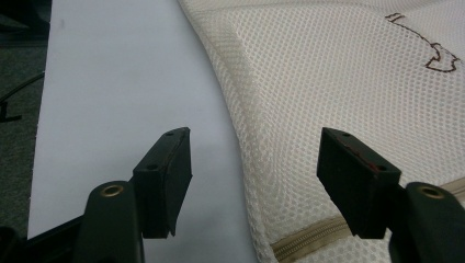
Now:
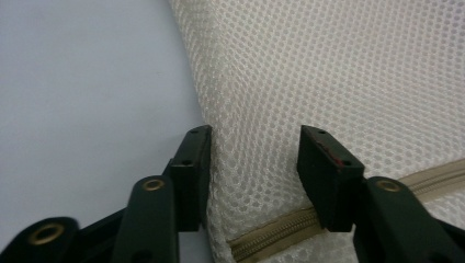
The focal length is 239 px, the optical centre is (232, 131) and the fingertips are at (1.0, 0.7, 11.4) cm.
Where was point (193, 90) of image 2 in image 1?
[230, 123]
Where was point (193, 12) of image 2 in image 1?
[228, 58]
